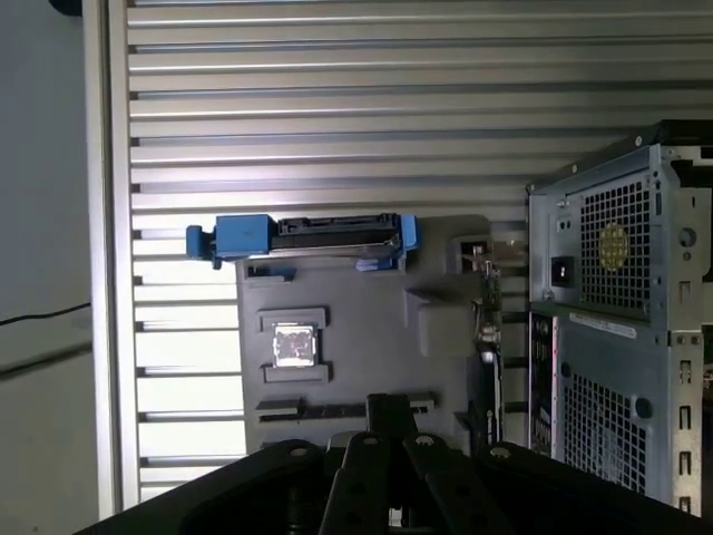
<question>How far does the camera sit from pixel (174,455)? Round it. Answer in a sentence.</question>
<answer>The depth is 38 cm.</answer>
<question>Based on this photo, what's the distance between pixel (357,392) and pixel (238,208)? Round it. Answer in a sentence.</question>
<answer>It's about 19 cm.</answer>
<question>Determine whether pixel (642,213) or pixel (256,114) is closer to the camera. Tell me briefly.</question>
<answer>Pixel (642,213), I think.</answer>
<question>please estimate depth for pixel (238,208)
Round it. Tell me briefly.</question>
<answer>Depth: 38 cm.</answer>
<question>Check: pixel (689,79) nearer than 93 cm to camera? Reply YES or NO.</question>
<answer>YES</answer>
